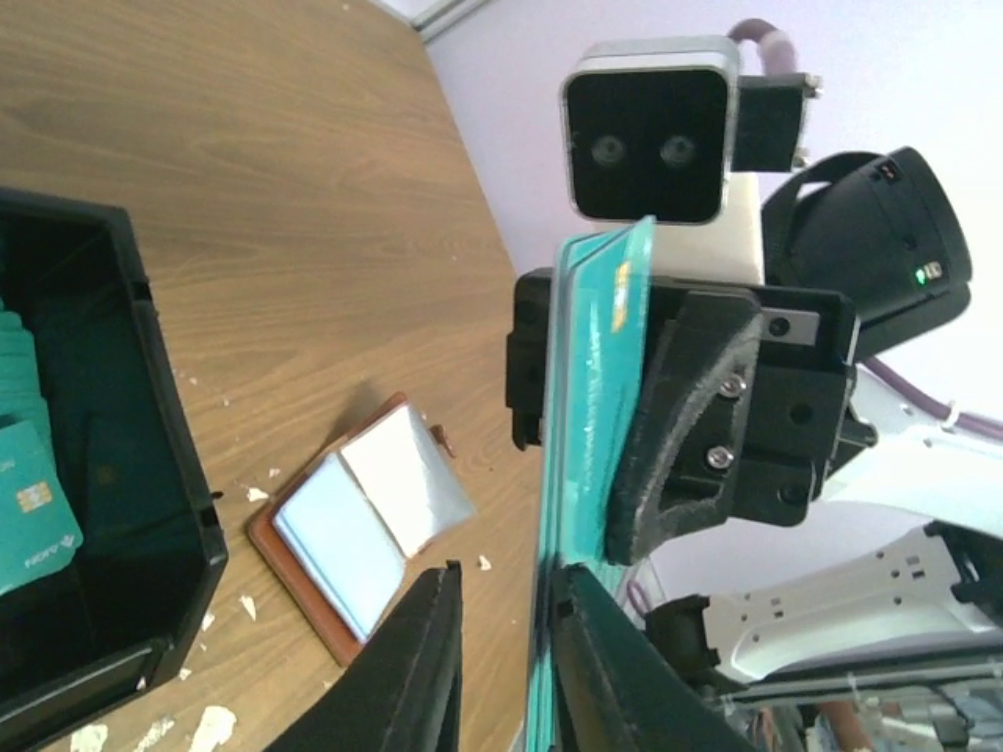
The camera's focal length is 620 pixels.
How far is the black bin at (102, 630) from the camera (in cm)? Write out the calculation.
Actual size: about 18.2 cm
Edges: (113, 207), (113, 707)
Size in pixels = 707 - 207 = 500 px
Depth = focal length * actual size / size in pixels = 620 * 18.2 / 500 = 22.6 cm
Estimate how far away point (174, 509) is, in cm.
22.3
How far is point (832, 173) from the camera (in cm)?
24.8
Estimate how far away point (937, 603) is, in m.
0.404
